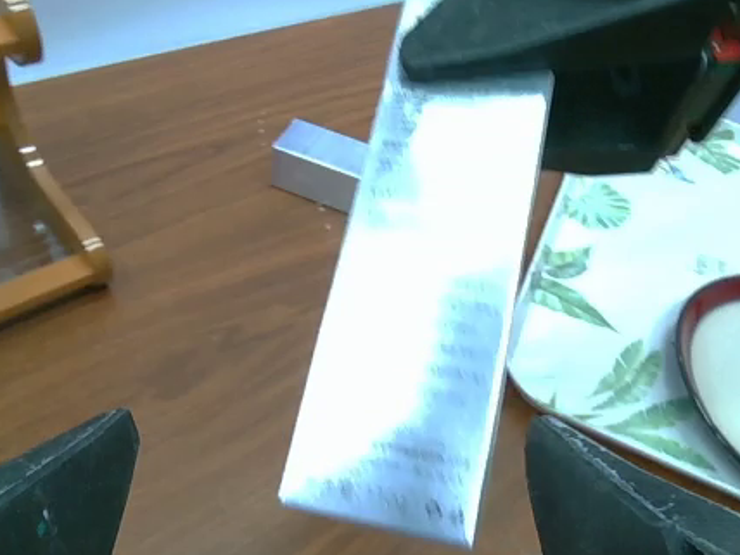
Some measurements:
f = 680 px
Question: distance from camera to point (289, 367) (inches)?
Answer: approx. 16.5 inches

Question: distance from camera to point (114, 142) (inches)?
Answer: approx. 21.3 inches

Question: distance from camera to point (465, 182) (inches)?
Answer: approx. 6.7 inches

Question: distance from camera to point (680, 120) (inches)?
Answer: approx. 8.1 inches

Question: distance from camera to point (229, 106) (inches)?
Answer: approx. 23.6 inches

Question: distance from camera to point (294, 445) (inches)?
Answer: approx. 5.8 inches

